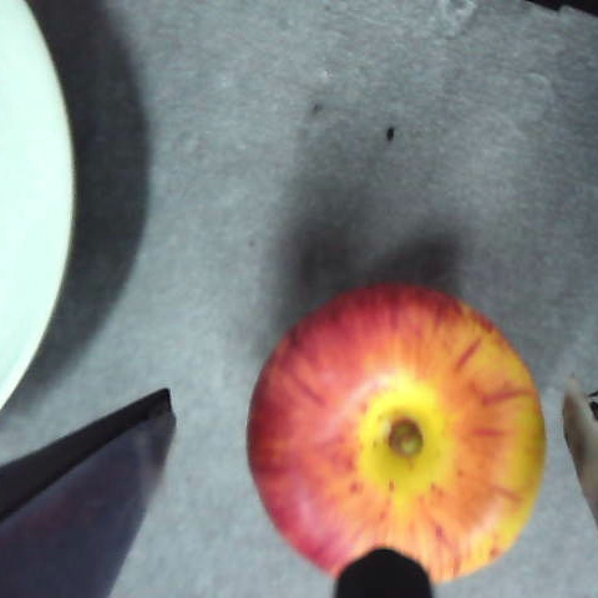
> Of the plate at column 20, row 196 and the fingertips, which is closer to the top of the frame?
the plate at column 20, row 196
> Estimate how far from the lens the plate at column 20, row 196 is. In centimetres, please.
17.5
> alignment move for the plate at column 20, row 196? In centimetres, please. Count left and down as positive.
[+11.0, -3.8]
